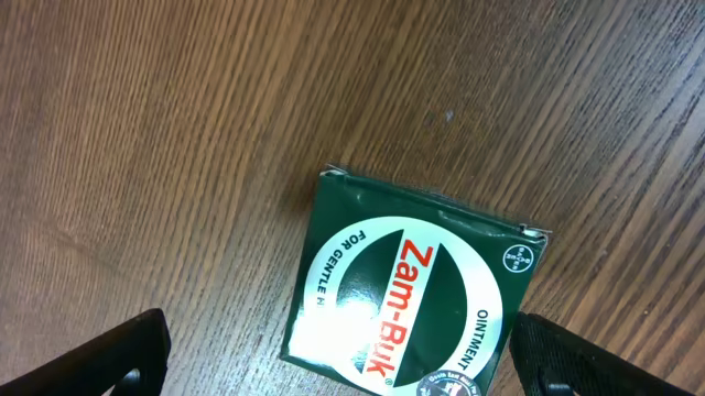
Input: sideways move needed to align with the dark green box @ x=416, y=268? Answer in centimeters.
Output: The side offset from the fingertips to the dark green box works out to 2cm right.
